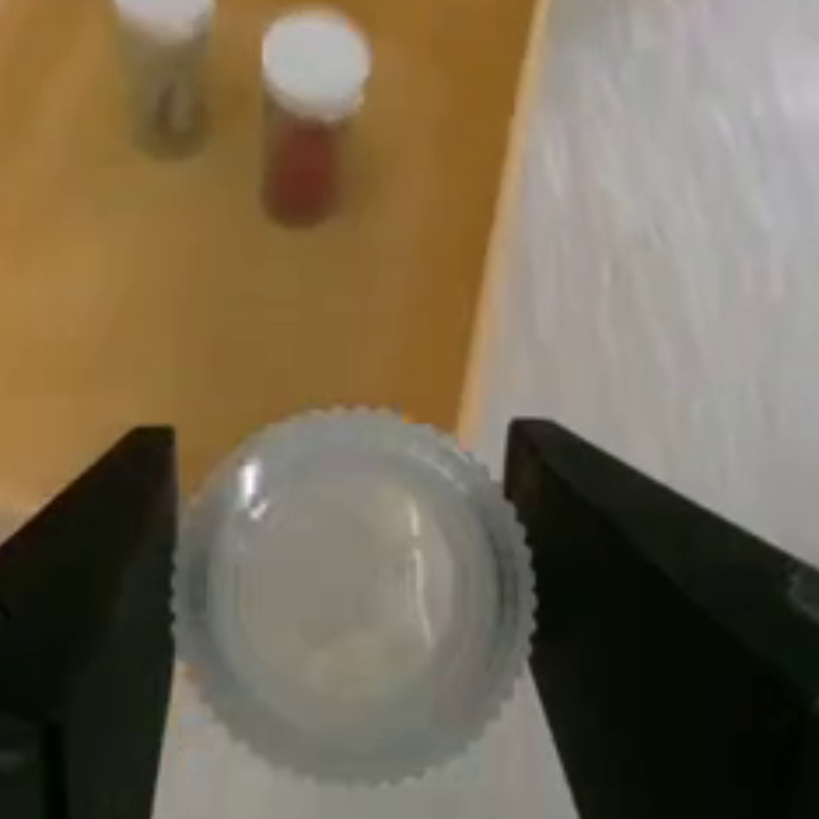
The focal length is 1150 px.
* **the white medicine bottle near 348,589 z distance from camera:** 3.5 inches.
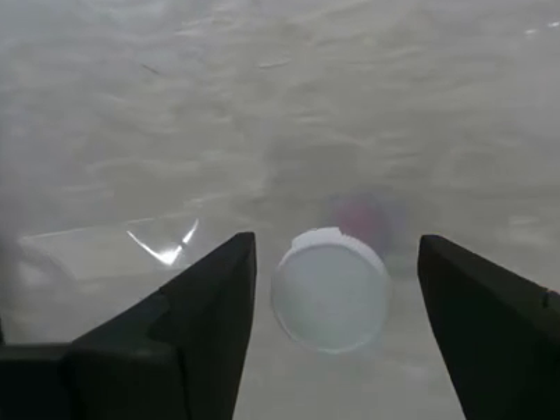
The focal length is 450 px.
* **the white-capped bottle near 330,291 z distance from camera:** 4.2 inches.
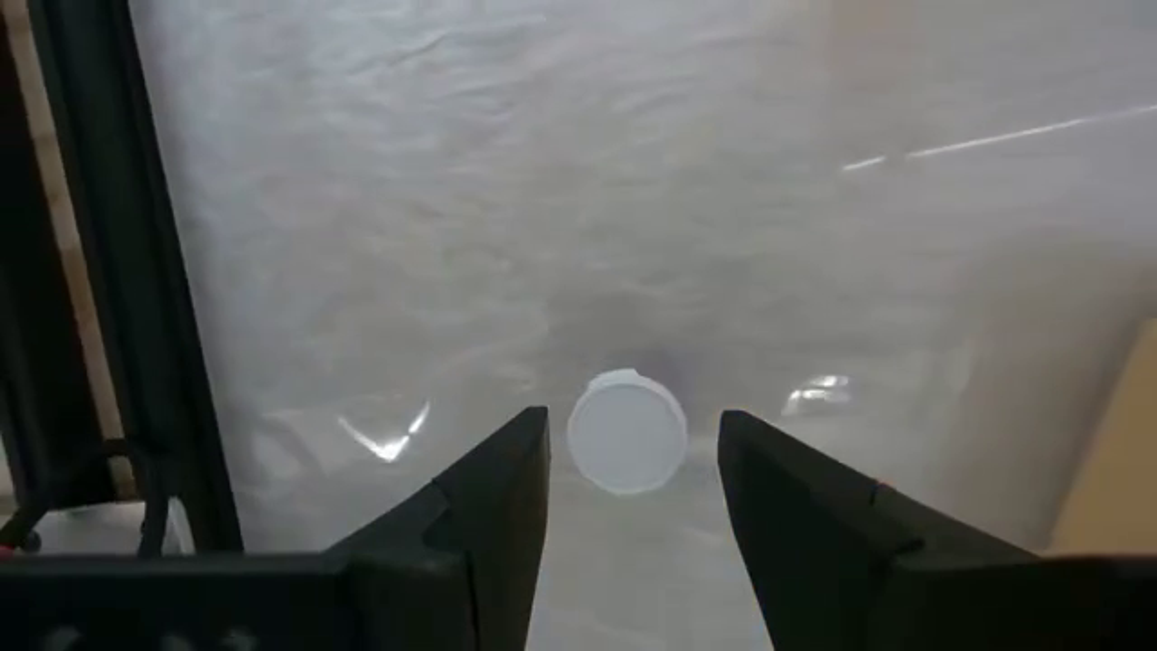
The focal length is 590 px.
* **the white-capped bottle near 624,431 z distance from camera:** 5.4 inches.
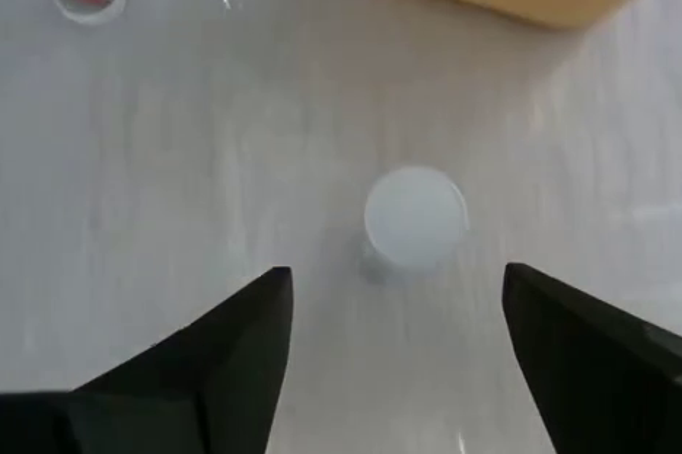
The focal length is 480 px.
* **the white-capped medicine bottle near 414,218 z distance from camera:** 4.4 inches.
